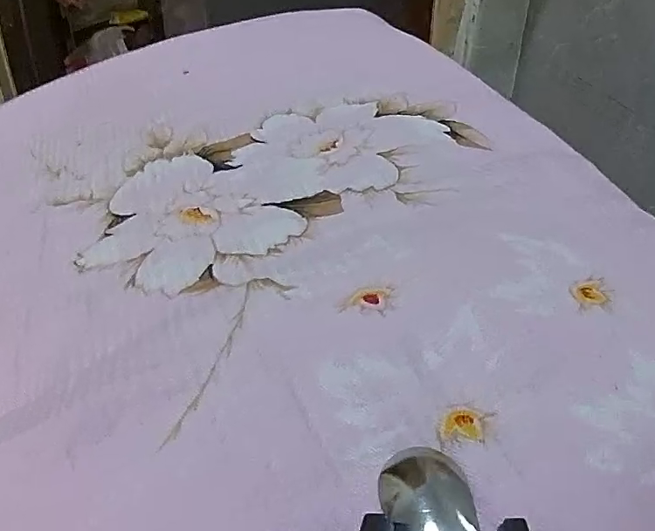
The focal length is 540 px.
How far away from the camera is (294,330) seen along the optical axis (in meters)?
0.161

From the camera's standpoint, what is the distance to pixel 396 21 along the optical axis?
1.181 m

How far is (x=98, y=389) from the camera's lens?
6.06 inches

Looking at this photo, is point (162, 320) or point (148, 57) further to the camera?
point (148, 57)

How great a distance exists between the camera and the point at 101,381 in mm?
156

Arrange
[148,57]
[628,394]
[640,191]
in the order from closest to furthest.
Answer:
[628,394]
[148,57]
[640,191]

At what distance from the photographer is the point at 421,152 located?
0.243m

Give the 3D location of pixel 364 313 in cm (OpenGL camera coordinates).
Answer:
(1.1, -1.5, -16.3)

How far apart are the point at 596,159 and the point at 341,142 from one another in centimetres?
66.7

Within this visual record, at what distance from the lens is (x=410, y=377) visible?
0.144 m

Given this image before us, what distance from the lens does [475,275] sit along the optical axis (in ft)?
0.569

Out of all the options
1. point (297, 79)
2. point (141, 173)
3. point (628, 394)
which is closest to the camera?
point (628, 394)

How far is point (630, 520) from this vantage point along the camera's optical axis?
10.5 centimetres

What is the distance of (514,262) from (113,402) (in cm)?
13.8

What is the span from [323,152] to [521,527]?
19.0 cm

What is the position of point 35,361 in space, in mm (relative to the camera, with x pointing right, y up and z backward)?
(-104, -26, -167)

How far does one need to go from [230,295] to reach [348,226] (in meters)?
0.052

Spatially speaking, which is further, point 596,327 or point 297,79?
point 297,79

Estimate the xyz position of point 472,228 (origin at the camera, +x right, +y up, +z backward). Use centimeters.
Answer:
(5.3, 1.5, -19.5)

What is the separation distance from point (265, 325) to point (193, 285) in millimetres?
37

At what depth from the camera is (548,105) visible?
2.769 feet

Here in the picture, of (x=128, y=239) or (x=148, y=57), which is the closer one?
(x=128, y=239)

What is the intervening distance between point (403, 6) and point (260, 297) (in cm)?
118.2
